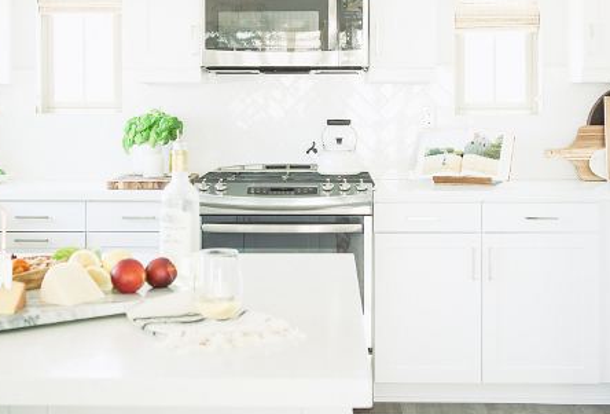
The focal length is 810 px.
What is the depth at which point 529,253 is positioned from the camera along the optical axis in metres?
3.51

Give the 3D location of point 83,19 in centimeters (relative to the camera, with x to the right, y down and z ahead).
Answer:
(-117, -99, 425)

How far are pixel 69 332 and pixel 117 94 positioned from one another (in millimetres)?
3145

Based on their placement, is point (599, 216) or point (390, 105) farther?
point (390, 105)

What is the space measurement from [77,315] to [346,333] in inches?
17.6

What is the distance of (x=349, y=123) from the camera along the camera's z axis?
3837 millimetres

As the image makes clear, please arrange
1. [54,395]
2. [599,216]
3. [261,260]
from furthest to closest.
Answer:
[599,216]
[261,260]
[54,395]

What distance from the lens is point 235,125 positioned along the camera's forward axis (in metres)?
4.16

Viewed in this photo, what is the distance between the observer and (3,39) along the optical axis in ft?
13.0

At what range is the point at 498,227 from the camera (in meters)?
3.51

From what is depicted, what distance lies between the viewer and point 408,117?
4.14 m

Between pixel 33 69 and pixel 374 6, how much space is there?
180 centimetres

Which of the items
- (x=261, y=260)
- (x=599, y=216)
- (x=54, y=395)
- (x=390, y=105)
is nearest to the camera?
(x=54, y=395)

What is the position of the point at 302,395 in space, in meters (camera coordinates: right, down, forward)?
(0.00, 0.25, 1.07)

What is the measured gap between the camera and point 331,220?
3.47 m

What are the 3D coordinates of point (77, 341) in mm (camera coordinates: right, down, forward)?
(-349, 207, 1242)

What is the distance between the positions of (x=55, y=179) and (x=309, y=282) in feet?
9.36

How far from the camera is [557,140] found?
413 centimetres

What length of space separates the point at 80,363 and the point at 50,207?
8.51 ft

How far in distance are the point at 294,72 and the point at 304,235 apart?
920 millimetres

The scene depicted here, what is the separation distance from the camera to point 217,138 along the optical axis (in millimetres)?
4164

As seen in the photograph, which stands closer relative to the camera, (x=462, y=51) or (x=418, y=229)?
(x=418, y=229)

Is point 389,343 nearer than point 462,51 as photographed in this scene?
Yes
